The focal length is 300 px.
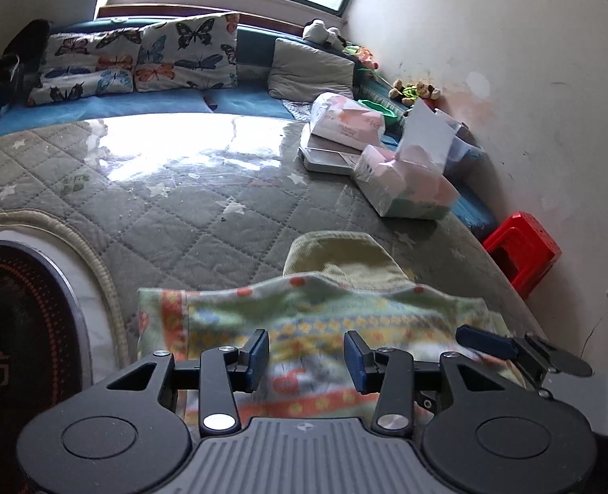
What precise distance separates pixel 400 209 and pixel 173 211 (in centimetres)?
25.1

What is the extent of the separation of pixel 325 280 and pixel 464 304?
0.507 ft

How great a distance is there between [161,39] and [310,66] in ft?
3.097

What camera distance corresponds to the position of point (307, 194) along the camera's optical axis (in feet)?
1.078

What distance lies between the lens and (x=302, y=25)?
2.097 m

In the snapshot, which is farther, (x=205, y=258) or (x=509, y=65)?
(x=509, y=65)

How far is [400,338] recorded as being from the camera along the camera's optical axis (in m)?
0.192

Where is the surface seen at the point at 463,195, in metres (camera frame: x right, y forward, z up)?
(0.848, 1.416, 0.286)

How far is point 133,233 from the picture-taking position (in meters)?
0.211

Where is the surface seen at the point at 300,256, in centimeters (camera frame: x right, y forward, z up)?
(-0.3, 23.5, -0.8)

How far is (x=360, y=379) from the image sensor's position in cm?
9.7

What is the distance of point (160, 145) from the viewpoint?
0.309 meters

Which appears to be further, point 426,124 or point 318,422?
point 426,124

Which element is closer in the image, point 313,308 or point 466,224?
point 313,308

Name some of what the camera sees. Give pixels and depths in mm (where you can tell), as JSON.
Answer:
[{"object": "round black cooktop", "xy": [21, 344]}, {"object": "patterned garment", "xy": [313, 316], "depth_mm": 183}]

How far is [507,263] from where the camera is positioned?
1.149 meters

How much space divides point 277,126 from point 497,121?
62.33 inches

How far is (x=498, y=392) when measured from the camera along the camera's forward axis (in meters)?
0.061
